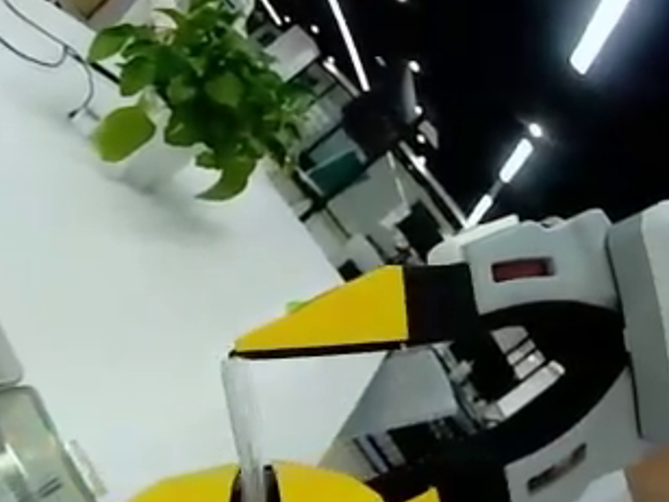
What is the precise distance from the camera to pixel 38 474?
199 millimetres

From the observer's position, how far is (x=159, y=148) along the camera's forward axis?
61.2 centimetres

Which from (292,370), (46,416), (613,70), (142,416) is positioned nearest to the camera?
(46,416)

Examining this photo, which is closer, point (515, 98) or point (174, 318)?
point (174, 318)

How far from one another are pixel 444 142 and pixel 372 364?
4798mm

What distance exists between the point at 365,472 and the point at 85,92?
2676 mm

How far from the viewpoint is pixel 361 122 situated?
2.094 m

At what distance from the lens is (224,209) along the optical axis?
100.7 centimetres

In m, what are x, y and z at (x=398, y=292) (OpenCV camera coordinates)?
(0.017, 0.011, 0.122)

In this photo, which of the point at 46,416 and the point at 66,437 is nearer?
the point at 46,416

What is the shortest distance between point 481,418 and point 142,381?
3.007m

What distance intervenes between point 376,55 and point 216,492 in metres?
5.822

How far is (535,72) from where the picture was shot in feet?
11.816

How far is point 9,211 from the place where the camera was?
342 millimetres

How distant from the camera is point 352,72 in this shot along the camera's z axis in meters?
5.695

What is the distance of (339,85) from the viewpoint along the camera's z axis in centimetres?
551.1

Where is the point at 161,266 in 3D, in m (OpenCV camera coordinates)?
(-0.222, 0.019, 0.560)
